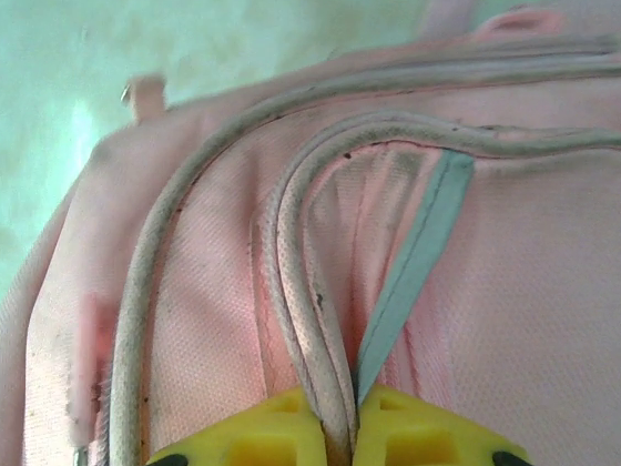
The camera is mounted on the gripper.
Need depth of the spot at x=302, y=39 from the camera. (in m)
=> ~0.220 m
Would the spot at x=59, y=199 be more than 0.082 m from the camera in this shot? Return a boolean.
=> true
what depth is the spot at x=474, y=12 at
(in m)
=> ~0.234 m
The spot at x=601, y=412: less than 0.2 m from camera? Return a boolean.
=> true
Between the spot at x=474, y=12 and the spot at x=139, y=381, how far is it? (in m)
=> ~0.242 m
